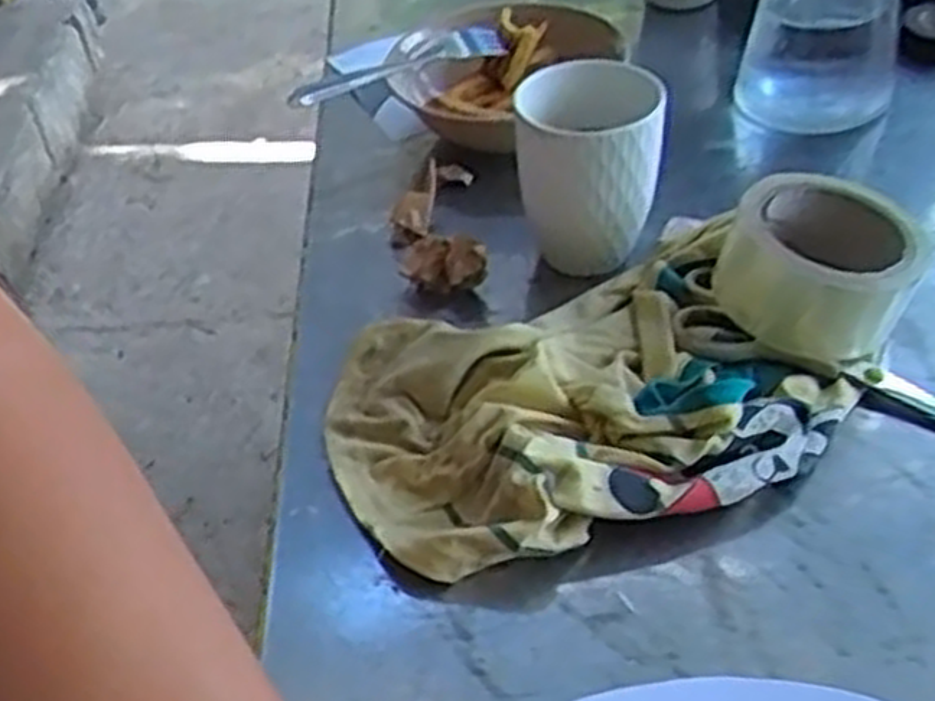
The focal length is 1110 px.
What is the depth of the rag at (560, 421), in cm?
59.0
